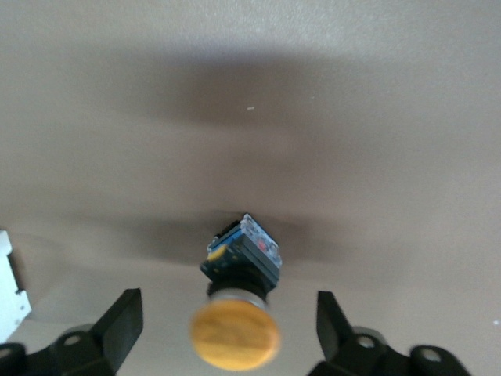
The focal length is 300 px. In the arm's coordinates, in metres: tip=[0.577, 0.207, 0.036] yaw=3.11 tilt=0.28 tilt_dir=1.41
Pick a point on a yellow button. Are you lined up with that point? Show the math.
Yellow button: pixel (236, 336)
Going straight down, the gripper lands at: (232, 299)
Gap right in the picture: about 0.005 m
Gap up in the picture: about 0.013 m (as if seen from straight overhead; perspective puts the point's pixel below the landing spot)
Picture right, in the arm's axes = (cos(yaw), sin(yaw)) = (cos(3.11), sin(3.11)) = (-1.000, 0.032)
Picture up, in the arm's axes = (-sin(yaw), cos(yaw)) = (-0.032, -1.000)
Move = gap right * picture right + gap up * picture up = 0.005 * (-1.000, 0.032) + 0.013 * (-0.032, -1.000) = (-0.005, -0.013) m
Target = tip + move = (0.577, 0.207) + (-0.005, -0.013) = (0.572, 0.194) m
Length of the move = sqrt((-0.005)^2 + (-0.013)^2) = 0.014 m
Lined up (within 0.02 m)? 0.014 < 0.02, so yes
